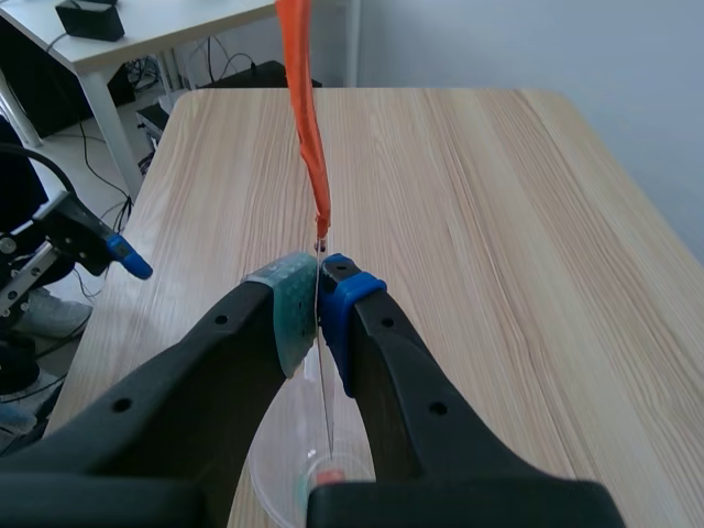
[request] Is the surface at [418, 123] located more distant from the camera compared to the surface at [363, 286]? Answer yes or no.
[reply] yes
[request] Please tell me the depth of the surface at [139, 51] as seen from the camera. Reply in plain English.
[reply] 31.1 inches, roughly.
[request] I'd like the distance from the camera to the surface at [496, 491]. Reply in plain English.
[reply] Approximately 1.8 inches.
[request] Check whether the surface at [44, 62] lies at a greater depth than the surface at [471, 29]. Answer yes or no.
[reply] yes
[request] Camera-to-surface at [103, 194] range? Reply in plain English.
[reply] It's about 64.6 inches away.
